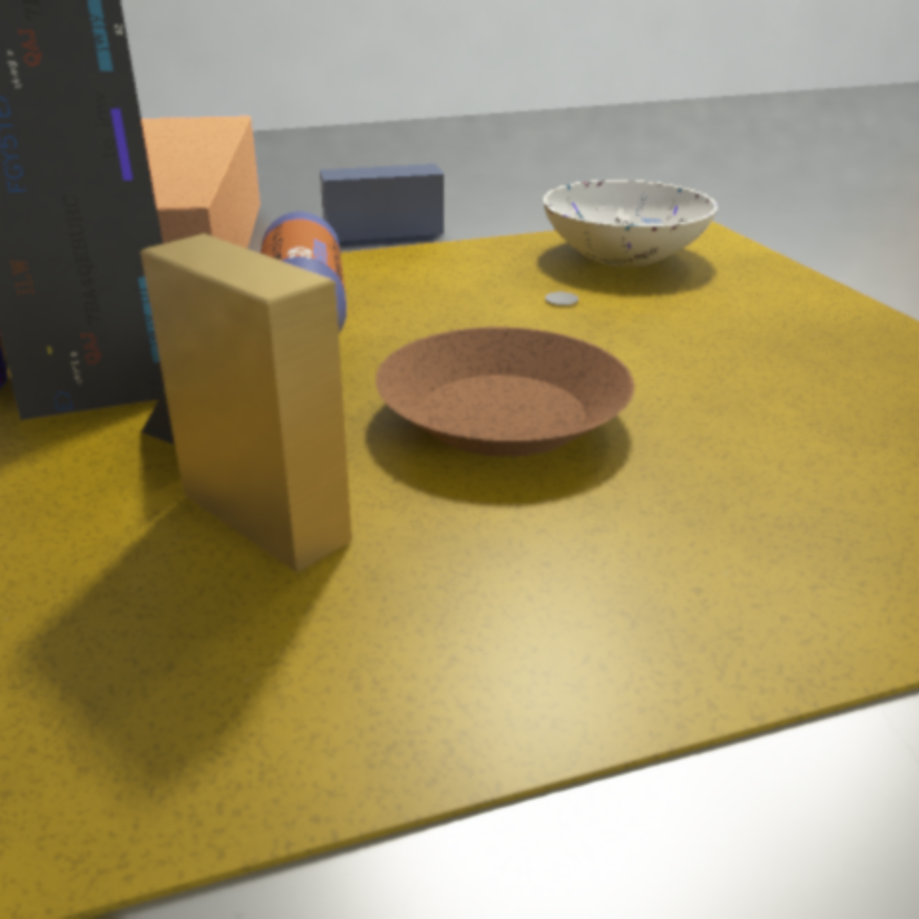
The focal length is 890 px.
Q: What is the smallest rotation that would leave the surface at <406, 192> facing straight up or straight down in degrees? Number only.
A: 90
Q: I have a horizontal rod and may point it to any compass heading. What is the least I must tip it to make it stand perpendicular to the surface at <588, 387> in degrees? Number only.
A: 47
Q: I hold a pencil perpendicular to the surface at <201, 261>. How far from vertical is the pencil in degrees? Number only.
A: 1
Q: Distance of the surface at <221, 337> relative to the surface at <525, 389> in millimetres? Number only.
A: 168
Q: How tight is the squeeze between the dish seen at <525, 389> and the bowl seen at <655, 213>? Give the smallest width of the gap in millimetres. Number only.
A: 126
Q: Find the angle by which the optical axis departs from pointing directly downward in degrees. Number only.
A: 59
